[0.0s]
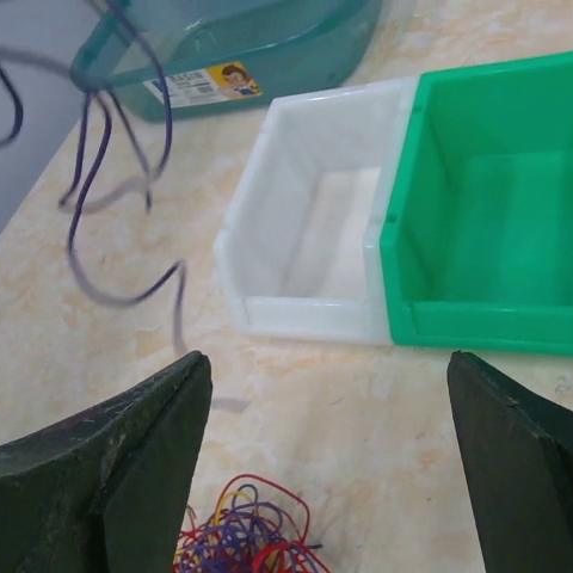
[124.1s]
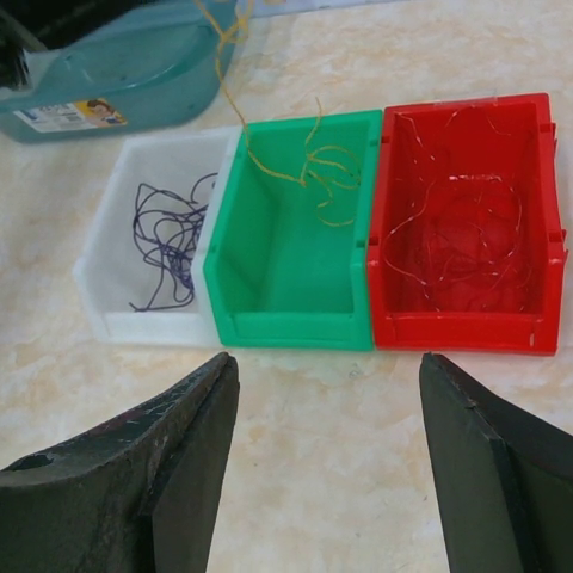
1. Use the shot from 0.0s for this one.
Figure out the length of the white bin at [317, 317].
That's around 18.4 cm.
